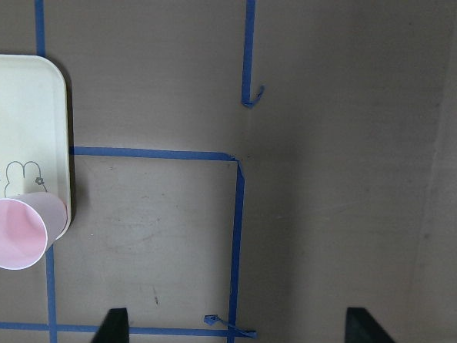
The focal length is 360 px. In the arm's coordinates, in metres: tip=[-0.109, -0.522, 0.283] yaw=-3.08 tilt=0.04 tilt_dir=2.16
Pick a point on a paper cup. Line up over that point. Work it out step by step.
Paper cup: at (15, 229)
Where the gripper would land: (220, 199)
Gap right in the picture ≈ -0.245 m
Gap up in the picture ≈ -0.027 m
Picture right, in the arm's axes = (cos(yaw), sin(yaw)) = (cos(-3.08), sin(-3.08)) = (-0.998, -0.062)
Picture up, in the arm's axes = (-sin(yaw), cos(yaw)) = (0.062, -0.998)
Move = gap right × picture right + gap up × picture up = -0.245 × (-0.998, -0.062) + (-0.027) × (0.062, -0.998) = (0.243, 0.042) m
Goal = tip + move = (-0.109, -0.522) + (0.243, 0.042) = (0.134, -0.480) m
Length of the move = √(0.243² + 0.042²) = 0.247 m
Lined up already (within 0.02 m)? 0.247 ≥ 0.02, so no
